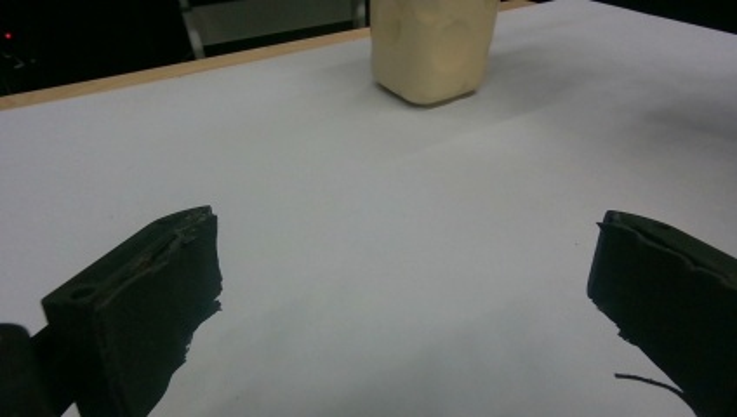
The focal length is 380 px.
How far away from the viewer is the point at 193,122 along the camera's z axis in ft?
1.003

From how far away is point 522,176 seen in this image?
0.248 metres

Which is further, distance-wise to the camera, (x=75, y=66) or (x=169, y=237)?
(x=75, y=66)

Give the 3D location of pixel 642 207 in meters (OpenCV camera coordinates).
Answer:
(0.165, -0.001, 0.226)

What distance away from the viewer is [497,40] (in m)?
0.445

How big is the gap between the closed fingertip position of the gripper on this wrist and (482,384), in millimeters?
79

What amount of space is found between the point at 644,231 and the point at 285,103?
0.983ft

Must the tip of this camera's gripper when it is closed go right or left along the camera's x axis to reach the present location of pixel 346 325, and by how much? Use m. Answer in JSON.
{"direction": "left", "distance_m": 0.019}

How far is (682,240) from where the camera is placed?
0.072 m

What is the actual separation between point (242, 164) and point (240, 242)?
76 mm

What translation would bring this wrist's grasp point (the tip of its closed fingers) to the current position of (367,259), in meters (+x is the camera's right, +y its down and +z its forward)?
(-0.010, 0.019, 0.083)

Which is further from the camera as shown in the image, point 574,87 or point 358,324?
point 574,87

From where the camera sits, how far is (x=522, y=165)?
0.257 meters

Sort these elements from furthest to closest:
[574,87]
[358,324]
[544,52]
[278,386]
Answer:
[544,52] → [574,87] → [358,324] → [278,386]

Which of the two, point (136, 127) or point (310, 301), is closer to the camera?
point (310, 301)

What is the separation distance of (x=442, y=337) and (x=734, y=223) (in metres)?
0.191

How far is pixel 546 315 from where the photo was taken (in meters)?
0.171

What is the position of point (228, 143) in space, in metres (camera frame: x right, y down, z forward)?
(-0.105, -0.049, 0.281)

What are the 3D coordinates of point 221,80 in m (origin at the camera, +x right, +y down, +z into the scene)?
(-0.144, -0.126, 0.368)

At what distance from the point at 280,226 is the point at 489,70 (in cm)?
28.3

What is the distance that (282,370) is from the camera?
0.502ft

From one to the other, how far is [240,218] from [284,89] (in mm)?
175

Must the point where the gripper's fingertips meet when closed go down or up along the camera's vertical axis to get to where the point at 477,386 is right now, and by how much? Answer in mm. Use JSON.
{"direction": "down", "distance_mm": 62}

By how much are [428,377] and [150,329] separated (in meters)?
0.115

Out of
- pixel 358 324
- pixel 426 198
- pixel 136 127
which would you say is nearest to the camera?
pixel 358 324

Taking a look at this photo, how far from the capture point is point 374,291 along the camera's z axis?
0.597 feet

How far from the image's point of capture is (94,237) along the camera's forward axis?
0.688 feet
